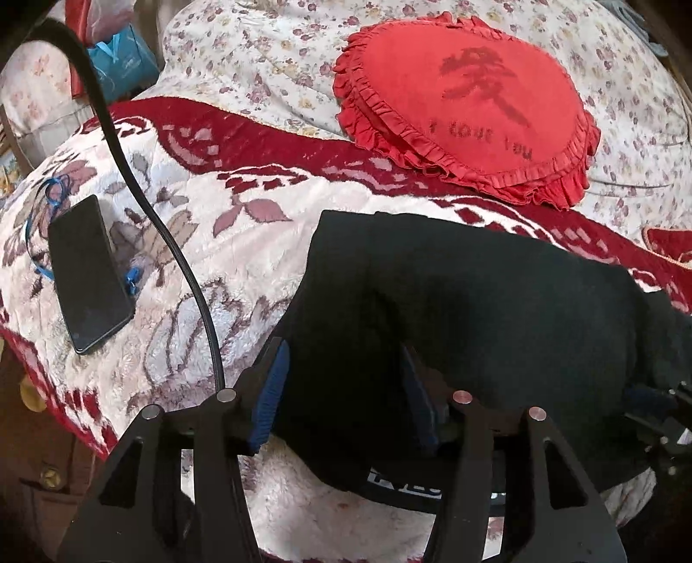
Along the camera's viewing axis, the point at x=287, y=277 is 178 millimeters out.
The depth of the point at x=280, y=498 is 109 millimeters.
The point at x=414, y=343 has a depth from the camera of 118 millimeters.
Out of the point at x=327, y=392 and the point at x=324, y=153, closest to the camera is the point at x=327, y=392.
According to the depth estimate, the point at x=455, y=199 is 239 millimeters from the camera.
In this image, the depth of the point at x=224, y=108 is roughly 349 millimeters.
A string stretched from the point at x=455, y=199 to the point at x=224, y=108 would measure 394 millimeters.
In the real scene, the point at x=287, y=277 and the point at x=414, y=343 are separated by 98 millimeters, point to point.
